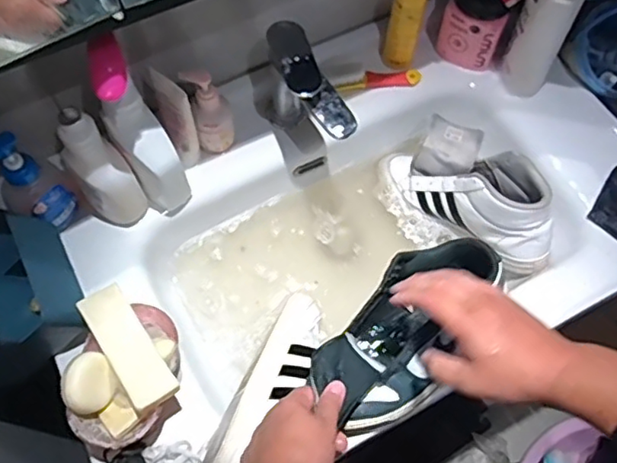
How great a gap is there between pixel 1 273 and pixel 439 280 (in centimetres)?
46.2

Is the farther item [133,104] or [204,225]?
[204,225]

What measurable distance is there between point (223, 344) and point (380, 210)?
300 mm

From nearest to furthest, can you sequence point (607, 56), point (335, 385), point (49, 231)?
point (335, 385), point (49, 231), point (607, 56)

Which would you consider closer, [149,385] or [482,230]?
[149,385]

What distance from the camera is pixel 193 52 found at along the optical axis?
2.783 ft

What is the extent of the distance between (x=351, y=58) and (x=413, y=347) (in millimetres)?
464

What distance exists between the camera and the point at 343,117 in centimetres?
70.7

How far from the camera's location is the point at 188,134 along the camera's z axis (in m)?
0.760

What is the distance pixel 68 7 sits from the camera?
0.857 m

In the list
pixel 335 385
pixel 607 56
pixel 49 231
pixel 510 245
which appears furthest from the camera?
pixel 607 56

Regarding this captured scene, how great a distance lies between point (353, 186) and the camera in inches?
35.65

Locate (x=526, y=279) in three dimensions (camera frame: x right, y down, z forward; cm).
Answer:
(30.4, 6.7, 83.2)

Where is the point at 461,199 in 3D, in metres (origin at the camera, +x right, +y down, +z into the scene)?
(0.207, -0.044, 0.805)

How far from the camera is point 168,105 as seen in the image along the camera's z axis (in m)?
0.719

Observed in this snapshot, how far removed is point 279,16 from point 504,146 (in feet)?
1.244

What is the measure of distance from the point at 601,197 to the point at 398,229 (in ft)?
0.899

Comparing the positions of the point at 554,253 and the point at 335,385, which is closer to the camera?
the point at 335,385

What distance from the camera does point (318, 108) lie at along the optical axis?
0.712 metres

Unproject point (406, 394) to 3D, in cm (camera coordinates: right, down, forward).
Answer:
(10.5, 17.4, 63.7)

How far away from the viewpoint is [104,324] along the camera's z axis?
0.641 metres

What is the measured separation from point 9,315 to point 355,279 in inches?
17.62

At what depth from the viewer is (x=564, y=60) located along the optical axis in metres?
0.892
